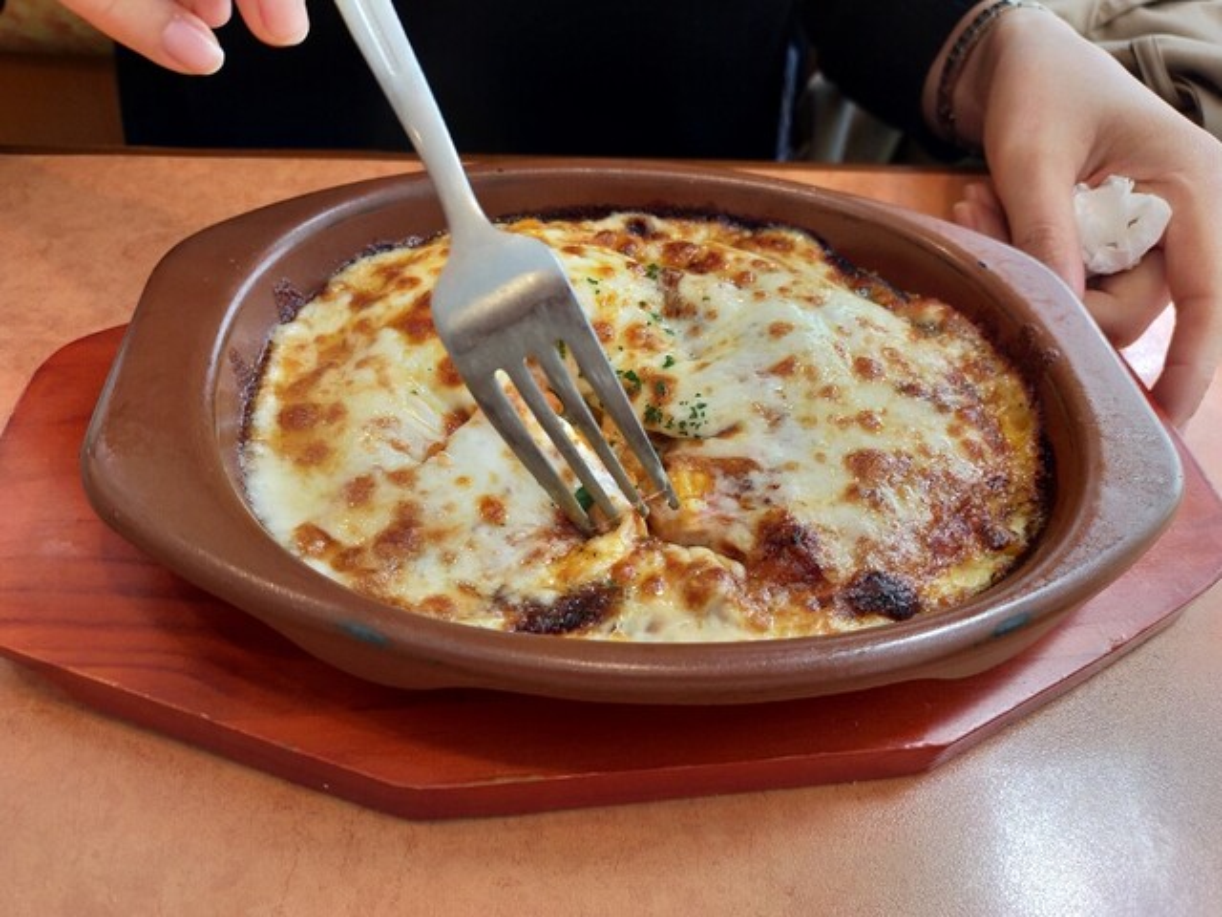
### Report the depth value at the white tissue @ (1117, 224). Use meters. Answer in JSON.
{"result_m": 0.438}

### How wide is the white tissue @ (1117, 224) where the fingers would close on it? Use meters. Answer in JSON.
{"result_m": 0.025}

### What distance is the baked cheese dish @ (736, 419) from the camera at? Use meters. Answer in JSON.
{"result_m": 0.365}

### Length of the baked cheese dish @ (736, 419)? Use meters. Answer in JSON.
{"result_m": 0.168}

